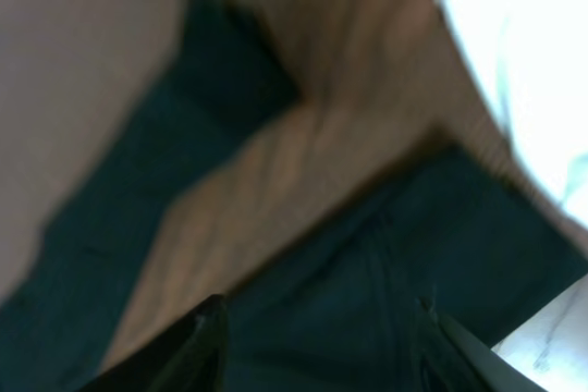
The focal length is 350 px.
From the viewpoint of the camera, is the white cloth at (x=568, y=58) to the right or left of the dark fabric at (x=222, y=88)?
right

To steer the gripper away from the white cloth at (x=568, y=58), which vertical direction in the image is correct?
down

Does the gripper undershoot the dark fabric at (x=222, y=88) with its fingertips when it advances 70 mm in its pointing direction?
yes

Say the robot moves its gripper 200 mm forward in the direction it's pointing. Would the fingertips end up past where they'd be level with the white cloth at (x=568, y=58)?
yes

